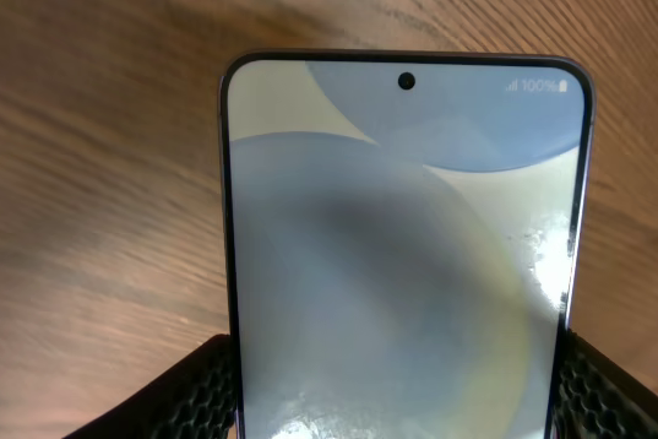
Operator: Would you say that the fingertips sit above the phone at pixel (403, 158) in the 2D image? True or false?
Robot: false
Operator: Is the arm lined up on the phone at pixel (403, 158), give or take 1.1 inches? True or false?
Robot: false
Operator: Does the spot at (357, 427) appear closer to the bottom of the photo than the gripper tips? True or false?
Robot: true
